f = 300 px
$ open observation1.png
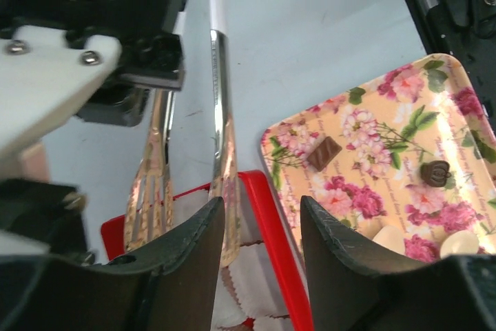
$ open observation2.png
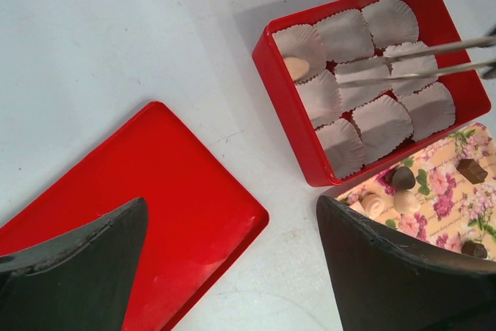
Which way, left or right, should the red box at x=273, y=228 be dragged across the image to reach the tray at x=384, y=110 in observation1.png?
right
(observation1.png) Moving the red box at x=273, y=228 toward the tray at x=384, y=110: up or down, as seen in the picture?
up
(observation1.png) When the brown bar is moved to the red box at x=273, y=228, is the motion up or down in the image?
down
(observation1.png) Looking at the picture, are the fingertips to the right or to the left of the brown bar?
left
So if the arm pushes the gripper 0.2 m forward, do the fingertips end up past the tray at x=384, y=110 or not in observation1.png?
yes
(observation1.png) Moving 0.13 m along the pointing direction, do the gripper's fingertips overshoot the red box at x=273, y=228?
yes
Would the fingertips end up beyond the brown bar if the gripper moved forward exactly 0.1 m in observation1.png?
no
